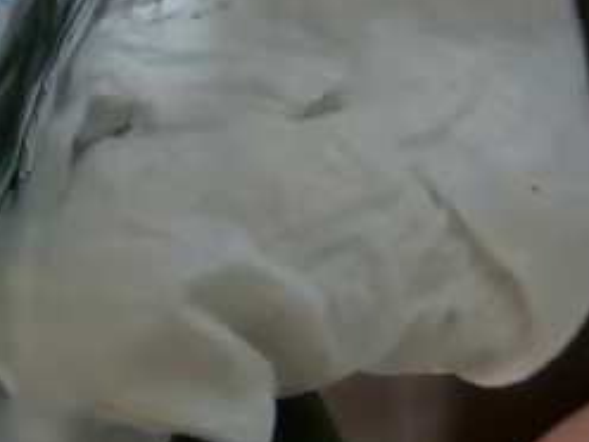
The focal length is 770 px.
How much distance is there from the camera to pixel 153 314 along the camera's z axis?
0.09 metres

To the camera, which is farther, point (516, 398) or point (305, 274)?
point (516, 398)

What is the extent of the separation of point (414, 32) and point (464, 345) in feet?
0.14

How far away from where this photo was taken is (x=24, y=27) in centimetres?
8.8

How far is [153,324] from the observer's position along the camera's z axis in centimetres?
9.0

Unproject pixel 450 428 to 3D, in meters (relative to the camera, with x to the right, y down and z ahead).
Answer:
(0.026, 0.035, 0.136)

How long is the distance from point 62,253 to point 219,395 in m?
0.03

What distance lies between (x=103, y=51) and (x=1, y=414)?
5.6cm

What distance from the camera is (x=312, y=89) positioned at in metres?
0.10

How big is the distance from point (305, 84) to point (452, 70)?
0.82 inches

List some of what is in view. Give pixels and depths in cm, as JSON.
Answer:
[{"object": "crumpled white napkin", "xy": [319, 120], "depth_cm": 10.0}]

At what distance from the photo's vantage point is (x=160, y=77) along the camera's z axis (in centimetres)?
9.8

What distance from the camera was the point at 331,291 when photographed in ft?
0.31

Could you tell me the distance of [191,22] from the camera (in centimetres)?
9.9

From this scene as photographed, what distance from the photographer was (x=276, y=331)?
0.09 meters

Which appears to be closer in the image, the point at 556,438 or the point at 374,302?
the point at 374,302

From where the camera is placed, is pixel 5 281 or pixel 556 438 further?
pixel 556 438

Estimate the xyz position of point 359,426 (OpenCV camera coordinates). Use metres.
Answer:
(0.010, 0.033, 0.131)
